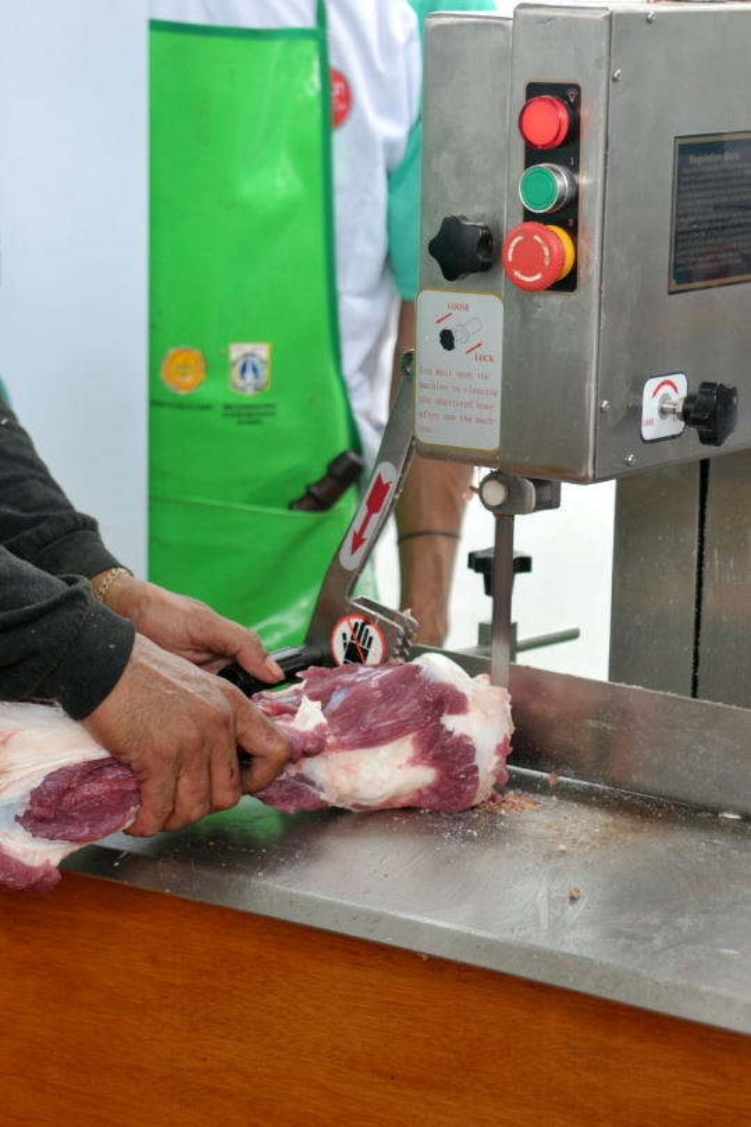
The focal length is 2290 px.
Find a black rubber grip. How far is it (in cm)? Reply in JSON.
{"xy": [284, 661], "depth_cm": 163.5}
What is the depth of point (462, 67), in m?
1.358
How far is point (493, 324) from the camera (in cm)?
137.2
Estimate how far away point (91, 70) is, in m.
1.926
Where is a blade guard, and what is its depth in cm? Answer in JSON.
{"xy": [356, 558], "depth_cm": 161.5}
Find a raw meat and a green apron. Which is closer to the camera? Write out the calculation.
Raw meat: at (391, 738), depth ≈ 150.4 cm
Green apron: at (244, 322), depth ≈ 200.7 cm
Comparison: 150.4 < 200.7
Closer: raw meat
